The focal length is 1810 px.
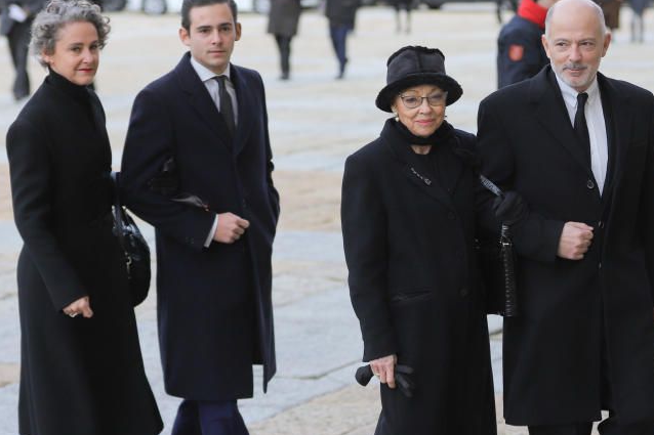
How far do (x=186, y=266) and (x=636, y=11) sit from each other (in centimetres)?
2280

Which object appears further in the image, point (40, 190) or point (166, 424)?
point (166, 424)

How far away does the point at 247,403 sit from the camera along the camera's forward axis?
23.7 ft

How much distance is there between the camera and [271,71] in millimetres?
22740

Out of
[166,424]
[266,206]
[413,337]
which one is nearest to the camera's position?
[413,337]

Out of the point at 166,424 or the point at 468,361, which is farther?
the point at 166,424

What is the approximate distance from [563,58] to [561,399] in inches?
35.6

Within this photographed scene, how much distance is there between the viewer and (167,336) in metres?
5.50

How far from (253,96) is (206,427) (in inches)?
40.4

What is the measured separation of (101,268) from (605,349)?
1.53 meters

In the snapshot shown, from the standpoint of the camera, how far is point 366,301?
475 cm

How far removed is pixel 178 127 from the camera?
5463 millimetres

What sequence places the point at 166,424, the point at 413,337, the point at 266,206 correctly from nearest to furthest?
the point at 413,337, the point at 266,206, the point at 166,424

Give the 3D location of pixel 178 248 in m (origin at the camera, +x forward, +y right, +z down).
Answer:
(5.47, -0.45, 0.09)

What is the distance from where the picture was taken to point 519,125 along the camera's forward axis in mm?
4790

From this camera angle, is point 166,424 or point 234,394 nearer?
point 234,394

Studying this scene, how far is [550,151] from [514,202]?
177 millimetres

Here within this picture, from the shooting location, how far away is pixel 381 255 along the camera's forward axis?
4798mm

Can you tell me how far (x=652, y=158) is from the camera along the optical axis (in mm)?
4871

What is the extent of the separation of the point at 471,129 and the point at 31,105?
1098cm

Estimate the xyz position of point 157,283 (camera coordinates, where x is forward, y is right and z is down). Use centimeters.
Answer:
(548, -51, 20)

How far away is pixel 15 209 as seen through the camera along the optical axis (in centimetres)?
525

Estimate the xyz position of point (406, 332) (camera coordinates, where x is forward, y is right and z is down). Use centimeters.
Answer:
(476, 21, 30)
